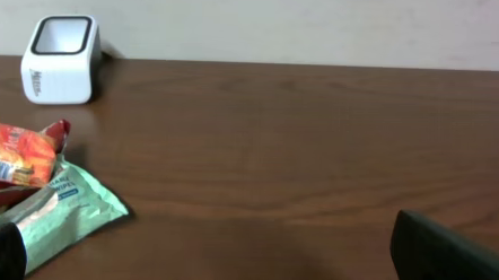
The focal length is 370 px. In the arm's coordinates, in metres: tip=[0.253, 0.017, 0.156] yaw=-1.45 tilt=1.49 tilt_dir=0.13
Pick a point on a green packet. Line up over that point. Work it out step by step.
Green packet: pixel (72, 207)
Going straight down, the gripper lands: below the picture
Gap right in the picture ≈ -0.095 m
Gap up in the picture ≈ 0.138 m
Picture right, in the arm's axes = (cos(yaw), sin(yaw)) = (cos(-1.45), sin(-1.45)) = (0.121, -0.993)
Picture up, in the arm's axes = (-sin(yaw), cos(yaw)) = (0.993, 0.121)
Move = gap right * picture right + gap up * picture up = -0.095 * (0.121, -0.993) + 0.138 * (0.993, 0.121) = (0.126, 0.111) m
New position = tip + move = (0.253, 0.017) + (0.126, 0.111) = (0.379, 0.128) m
Length of the move = sqrt(0.126^2 + 0.111^2) = 0.168 m
Lined up to begin with (within 0.02 m)? 0.168 >= 0.02, so no
